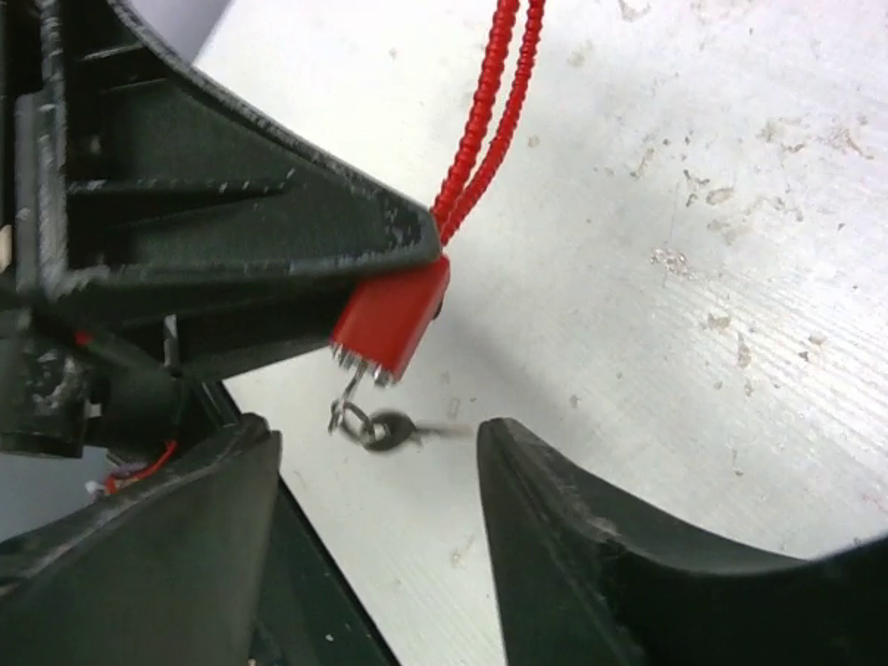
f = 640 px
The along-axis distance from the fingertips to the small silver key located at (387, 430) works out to 10.9 cm.
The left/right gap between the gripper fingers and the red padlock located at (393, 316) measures 0.4 cm to the right.
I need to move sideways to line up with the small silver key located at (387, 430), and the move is 0.3 cm to the right.
